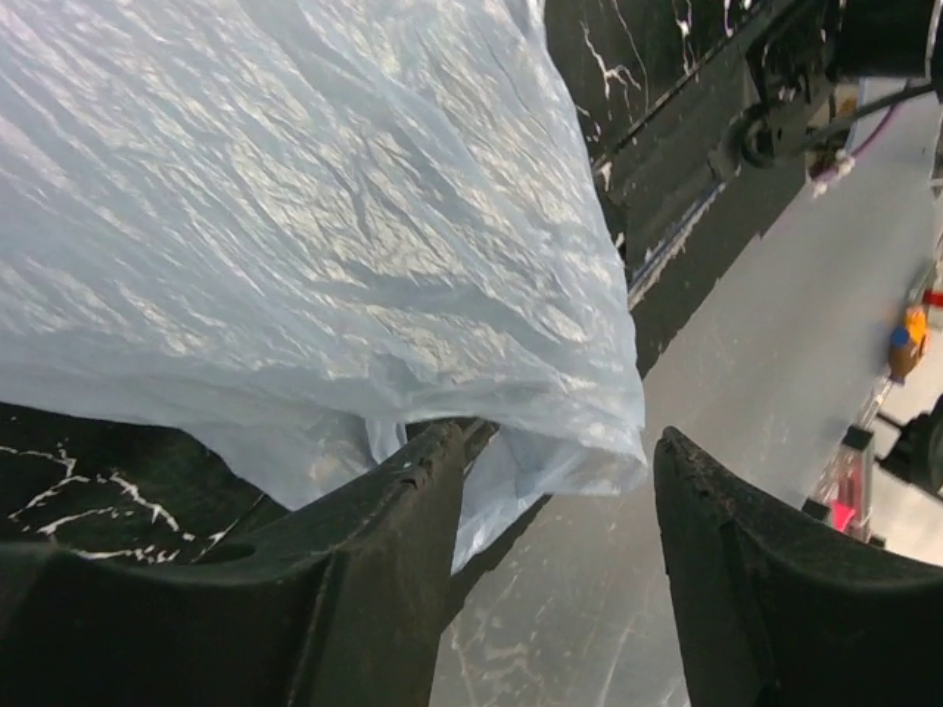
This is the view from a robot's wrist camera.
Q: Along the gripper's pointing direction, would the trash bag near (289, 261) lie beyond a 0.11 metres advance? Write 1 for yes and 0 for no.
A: 0
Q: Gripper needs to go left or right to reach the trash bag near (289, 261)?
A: Left.
